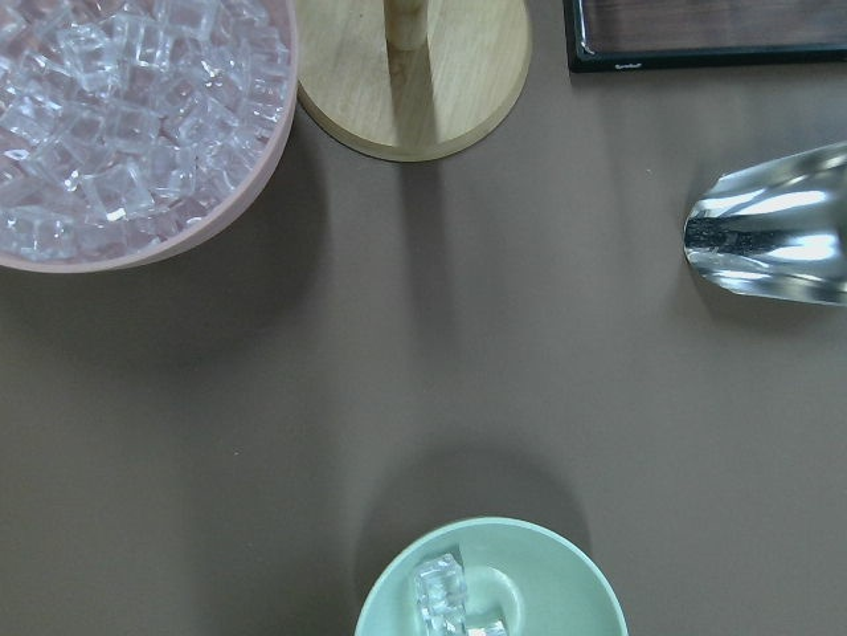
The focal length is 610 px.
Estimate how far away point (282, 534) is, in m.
0.353
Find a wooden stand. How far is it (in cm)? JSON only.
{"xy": [417, 81], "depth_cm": 36.3}
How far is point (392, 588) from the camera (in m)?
0.332
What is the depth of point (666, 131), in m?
0.378
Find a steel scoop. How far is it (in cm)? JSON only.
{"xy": [774, 240], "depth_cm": 35.6}
